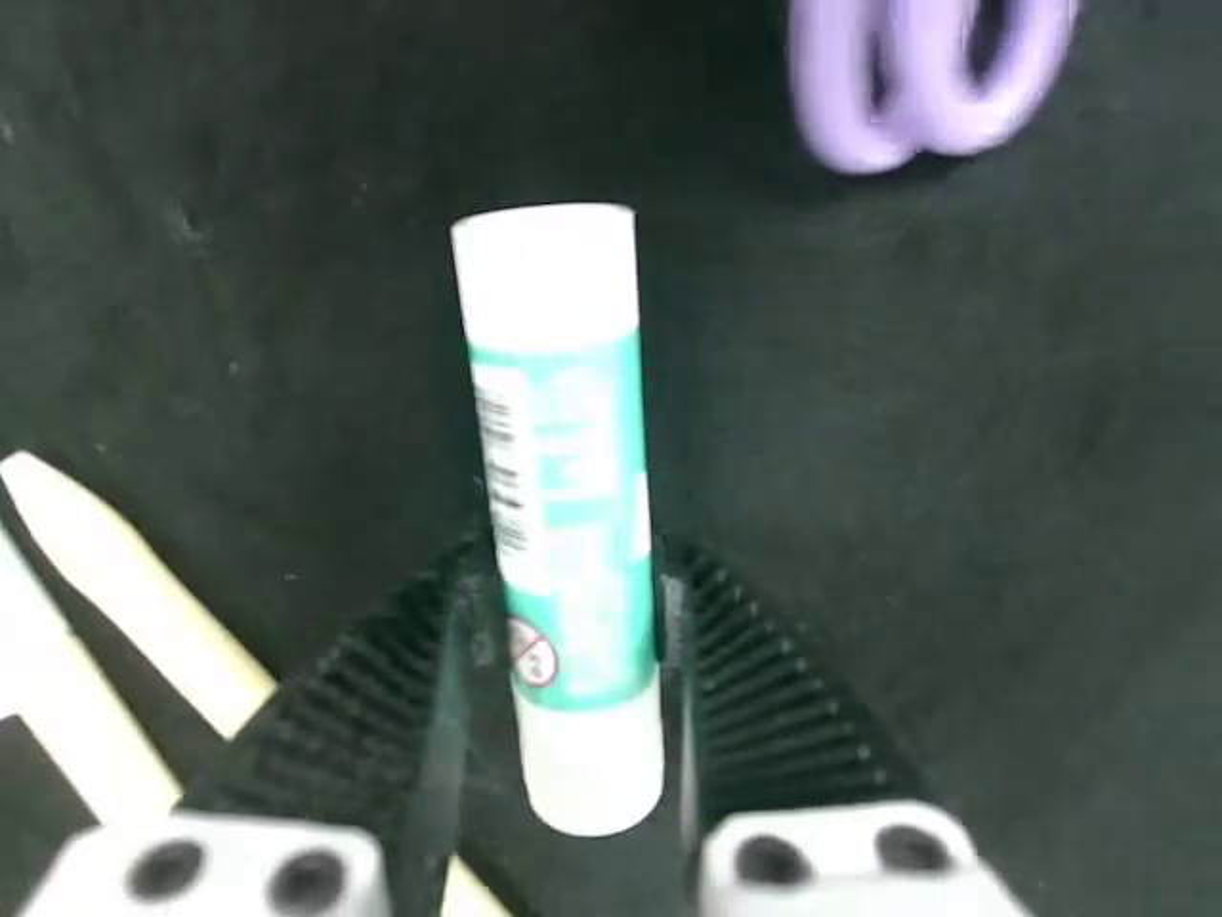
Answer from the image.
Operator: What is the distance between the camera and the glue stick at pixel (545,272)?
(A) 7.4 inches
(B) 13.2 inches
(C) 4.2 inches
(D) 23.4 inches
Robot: C
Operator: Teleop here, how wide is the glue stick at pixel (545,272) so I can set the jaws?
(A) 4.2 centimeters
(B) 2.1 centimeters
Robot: B
